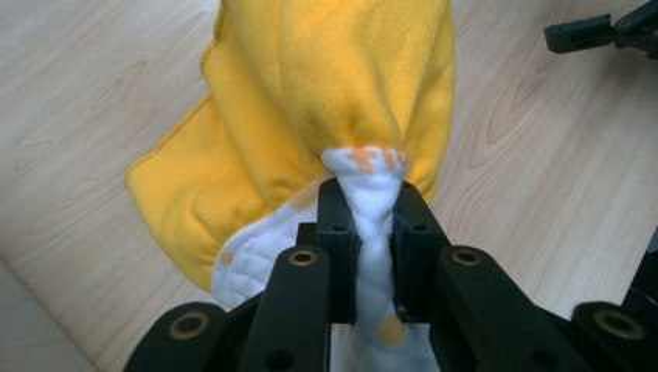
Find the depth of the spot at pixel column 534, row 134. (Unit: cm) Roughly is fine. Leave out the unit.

27

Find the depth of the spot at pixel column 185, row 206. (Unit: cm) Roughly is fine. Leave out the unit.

15

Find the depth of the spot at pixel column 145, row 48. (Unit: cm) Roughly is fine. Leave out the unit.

29

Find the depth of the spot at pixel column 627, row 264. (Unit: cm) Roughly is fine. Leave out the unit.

24

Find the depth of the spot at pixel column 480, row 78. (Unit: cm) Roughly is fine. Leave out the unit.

29

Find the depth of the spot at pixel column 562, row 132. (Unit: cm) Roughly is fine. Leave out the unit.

27

